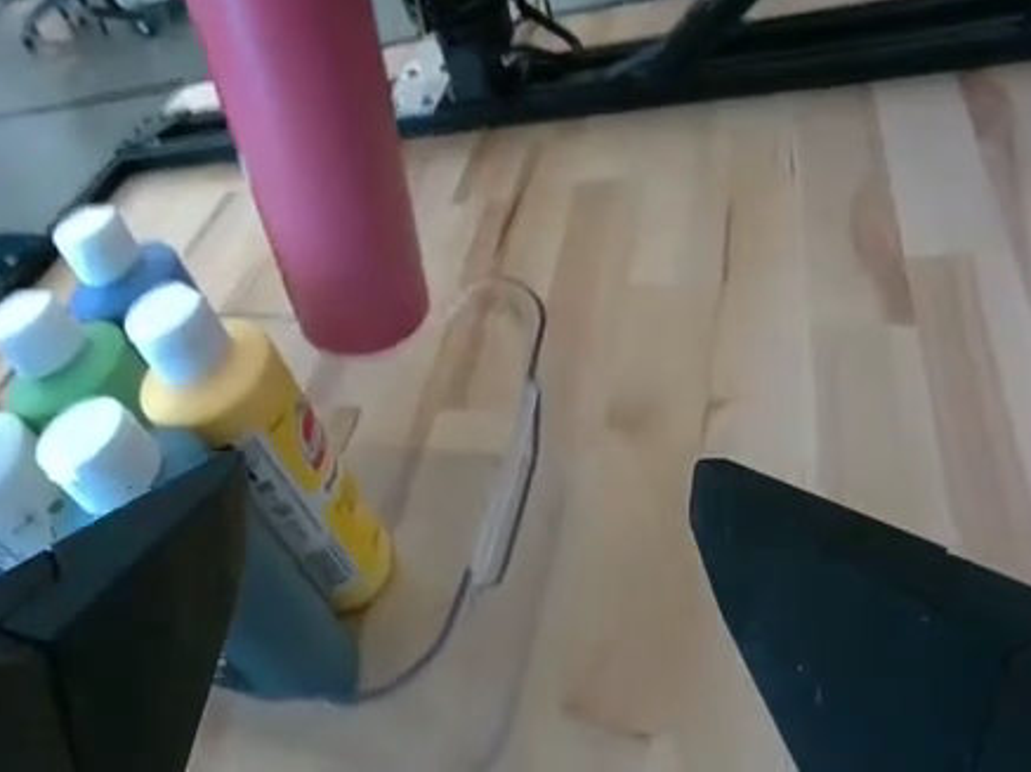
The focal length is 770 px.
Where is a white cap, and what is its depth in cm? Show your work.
Position in the image: (31, 331)
Opposite edges: (5, 301), (64, 365)
Apparent size = sqrt((64 - 5)**2 + (365 - 301)**2) = 87 px
Physical size ~ 3.2 cm
Depth = focal length * physical size / apparent size = 770 * 3.2 / 87 = 28.3 cm
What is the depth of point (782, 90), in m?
0.507
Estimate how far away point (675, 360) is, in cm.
37.9
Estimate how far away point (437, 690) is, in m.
0.301
